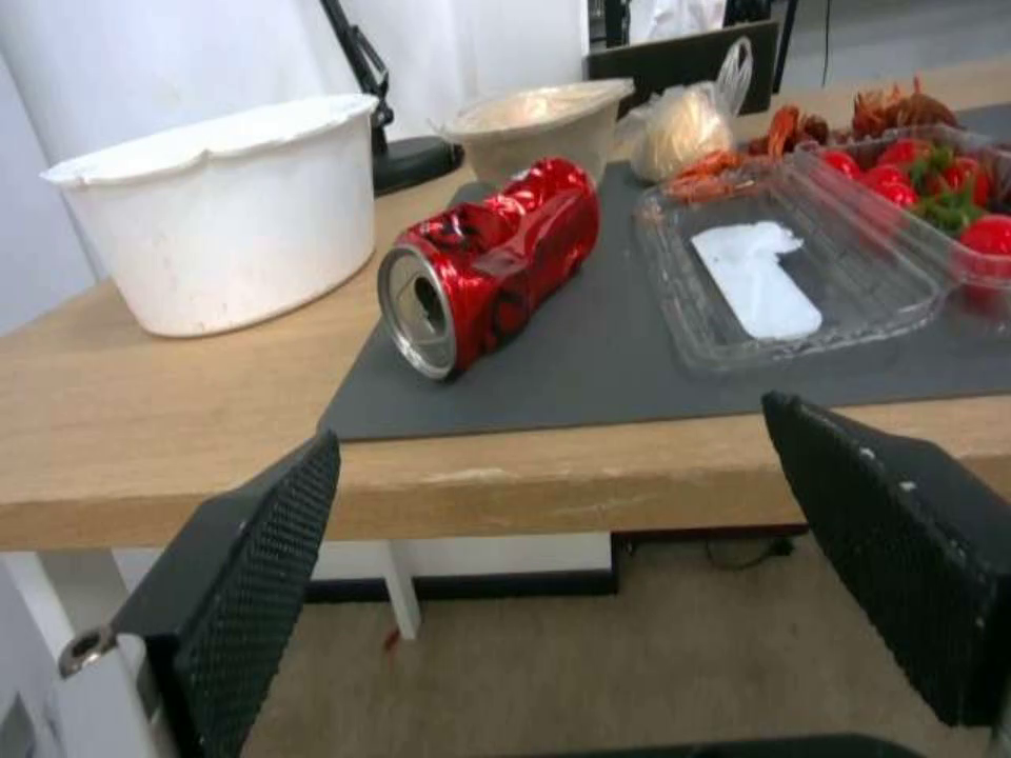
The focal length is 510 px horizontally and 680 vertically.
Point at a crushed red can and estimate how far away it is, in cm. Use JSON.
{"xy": [464, 277], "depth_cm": 24.5}
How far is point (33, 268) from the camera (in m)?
0.818
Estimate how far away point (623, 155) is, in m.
0.544
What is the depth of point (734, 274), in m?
0.291
